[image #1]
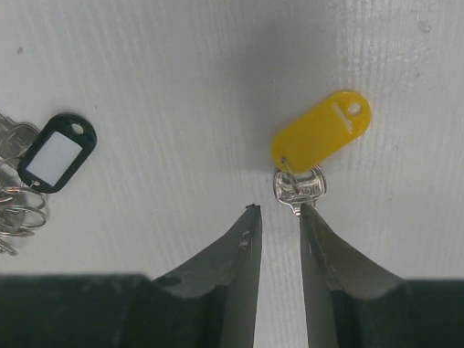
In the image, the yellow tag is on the right.
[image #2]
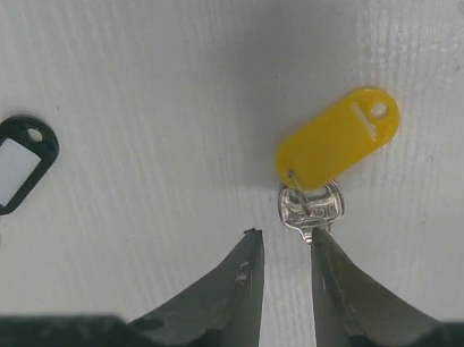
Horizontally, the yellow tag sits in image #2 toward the right.
